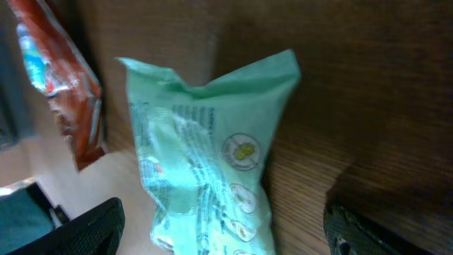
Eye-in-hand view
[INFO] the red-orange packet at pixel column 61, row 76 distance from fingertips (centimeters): 19.5
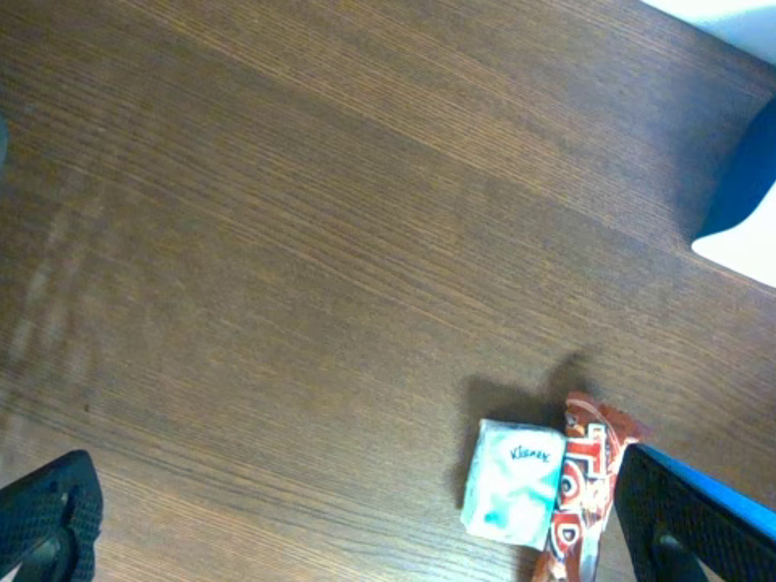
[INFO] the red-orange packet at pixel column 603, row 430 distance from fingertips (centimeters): 29.0
